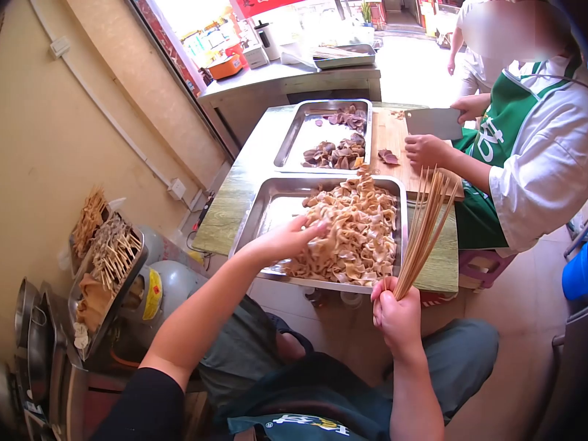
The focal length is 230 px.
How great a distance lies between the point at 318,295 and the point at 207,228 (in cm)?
45.7

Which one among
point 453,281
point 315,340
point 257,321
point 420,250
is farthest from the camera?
point 315,340

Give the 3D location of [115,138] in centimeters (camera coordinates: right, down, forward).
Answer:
(-79.8, -37.3, 73.1)

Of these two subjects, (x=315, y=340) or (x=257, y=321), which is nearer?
(x=257, y=321)

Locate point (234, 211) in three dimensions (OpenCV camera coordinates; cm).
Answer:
(-15.8, -2.4, 58.8)

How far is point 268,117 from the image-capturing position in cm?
78.9

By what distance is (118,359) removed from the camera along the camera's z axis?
1.263 ft

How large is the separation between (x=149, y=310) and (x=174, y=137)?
3.082 ft

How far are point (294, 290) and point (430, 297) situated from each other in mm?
674

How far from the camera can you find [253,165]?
65.8cm

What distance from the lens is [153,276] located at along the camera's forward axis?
50.2 centimetres

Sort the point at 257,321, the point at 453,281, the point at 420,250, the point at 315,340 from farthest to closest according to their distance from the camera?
the point at 315,340 → the point at 257,321 → the point at 453,281 → the point at 420,250

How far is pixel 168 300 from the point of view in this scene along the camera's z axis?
0.51m

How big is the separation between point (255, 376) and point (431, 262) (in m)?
0.45

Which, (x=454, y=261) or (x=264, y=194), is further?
(x=264, y=194)

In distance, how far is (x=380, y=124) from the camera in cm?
60.3

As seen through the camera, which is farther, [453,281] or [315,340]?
[315,340]

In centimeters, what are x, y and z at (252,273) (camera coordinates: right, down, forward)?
(-6.6, 8.4, 34.9)

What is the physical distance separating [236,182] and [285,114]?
1.087 feet

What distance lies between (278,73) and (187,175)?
75.2 cm

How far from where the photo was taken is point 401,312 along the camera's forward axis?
0.28 metres

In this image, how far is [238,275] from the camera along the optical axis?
0.33 m

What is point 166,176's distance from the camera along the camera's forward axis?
1.04 m
